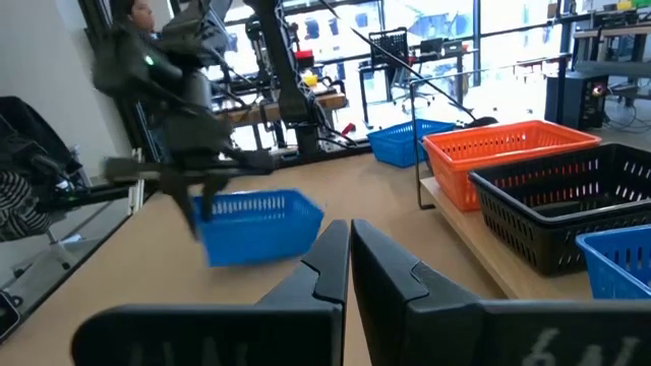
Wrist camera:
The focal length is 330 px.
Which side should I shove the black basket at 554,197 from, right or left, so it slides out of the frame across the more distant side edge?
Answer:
right
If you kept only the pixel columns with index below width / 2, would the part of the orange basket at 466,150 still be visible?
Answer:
no
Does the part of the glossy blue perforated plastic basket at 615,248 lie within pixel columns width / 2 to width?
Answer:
yes
